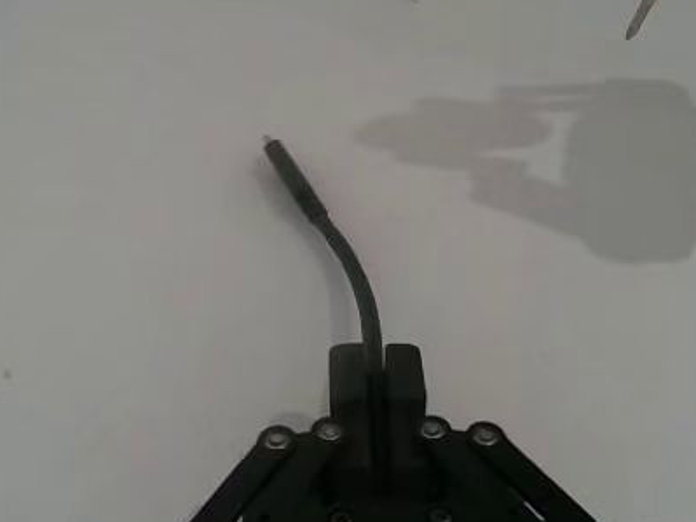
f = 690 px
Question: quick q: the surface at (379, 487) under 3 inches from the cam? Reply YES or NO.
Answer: NO

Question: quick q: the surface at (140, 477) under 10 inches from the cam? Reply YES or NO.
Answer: YES

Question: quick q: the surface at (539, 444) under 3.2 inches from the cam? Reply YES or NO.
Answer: NO

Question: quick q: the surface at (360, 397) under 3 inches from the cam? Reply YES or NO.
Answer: NO

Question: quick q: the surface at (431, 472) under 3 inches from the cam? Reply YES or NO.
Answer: NO

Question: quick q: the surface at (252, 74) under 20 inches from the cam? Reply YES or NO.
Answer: YES

